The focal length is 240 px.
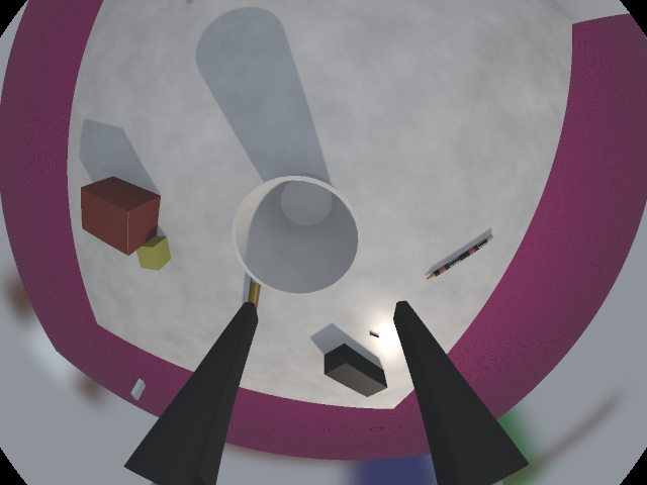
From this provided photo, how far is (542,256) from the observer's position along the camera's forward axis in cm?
131.7

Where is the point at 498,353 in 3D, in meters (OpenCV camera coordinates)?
(1.781, 1.124, 1.776)

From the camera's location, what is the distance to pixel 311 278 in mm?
189

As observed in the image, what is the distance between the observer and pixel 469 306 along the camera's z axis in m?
0.331

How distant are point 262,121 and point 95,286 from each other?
0.469m

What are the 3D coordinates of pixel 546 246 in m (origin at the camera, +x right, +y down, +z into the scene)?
(1.736, 0.028, 1.281)

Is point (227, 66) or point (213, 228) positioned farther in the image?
point (213, 228)

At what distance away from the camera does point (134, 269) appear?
30.3 centimetres

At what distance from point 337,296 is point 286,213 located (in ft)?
0.433

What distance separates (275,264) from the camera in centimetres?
19.6

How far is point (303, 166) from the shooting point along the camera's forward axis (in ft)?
0.808

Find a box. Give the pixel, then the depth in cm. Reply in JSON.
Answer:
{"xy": [119, 213], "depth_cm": 19.6}

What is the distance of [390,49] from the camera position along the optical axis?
0.189m

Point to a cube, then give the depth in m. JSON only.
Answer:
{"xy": [154, 254], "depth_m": 0.252}

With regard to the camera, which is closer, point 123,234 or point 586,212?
point 123,234

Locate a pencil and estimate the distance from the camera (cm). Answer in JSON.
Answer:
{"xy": [461, 257], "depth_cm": 28.5}

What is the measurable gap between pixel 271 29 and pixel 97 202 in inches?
10.98

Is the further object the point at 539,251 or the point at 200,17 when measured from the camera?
the point at 539,251

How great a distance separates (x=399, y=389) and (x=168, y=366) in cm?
243.0

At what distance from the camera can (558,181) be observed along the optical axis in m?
1.071

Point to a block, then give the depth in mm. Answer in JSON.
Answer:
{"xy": [354, 371], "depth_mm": 328}
